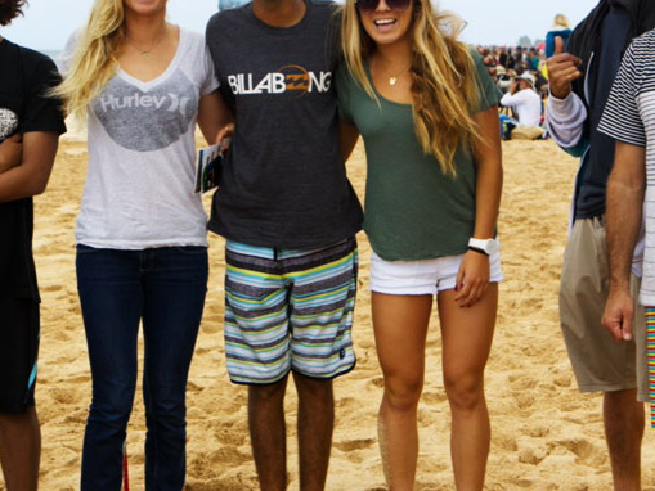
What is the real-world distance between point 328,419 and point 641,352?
1.07 metres

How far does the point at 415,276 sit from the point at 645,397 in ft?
2.81

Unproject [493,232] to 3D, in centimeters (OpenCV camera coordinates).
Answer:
(55, -5, 356)

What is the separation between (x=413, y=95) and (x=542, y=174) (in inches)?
374

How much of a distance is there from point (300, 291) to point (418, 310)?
1.32 ft

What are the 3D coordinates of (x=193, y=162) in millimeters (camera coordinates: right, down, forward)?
(-454, -282, 3565)

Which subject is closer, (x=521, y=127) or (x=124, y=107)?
(x=124, y=107)

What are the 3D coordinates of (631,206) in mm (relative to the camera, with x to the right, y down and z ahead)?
(941, -122, 3357)

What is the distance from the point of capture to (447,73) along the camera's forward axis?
11.4ft

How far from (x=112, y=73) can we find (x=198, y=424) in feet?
7.33

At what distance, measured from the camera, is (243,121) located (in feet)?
11.5

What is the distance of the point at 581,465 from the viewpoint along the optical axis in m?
4.64

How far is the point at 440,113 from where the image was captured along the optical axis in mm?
3421

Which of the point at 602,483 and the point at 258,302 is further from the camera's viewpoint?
the point at 602,483

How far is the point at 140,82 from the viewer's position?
3.46 m

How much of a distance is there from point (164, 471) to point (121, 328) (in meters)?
0.55

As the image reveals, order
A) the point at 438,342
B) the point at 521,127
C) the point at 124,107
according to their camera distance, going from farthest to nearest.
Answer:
1. the point at 521,127
2. the point at 438,342
3. the point at 124,107

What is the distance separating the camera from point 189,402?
5431 millimetres

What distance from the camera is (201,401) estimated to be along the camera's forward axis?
545 centimetres

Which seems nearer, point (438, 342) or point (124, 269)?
point (124, 269)

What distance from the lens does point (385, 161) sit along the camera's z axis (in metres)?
3.53

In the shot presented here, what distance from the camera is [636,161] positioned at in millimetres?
3325

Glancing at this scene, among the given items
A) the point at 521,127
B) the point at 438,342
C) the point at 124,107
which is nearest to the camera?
the point at 124,107
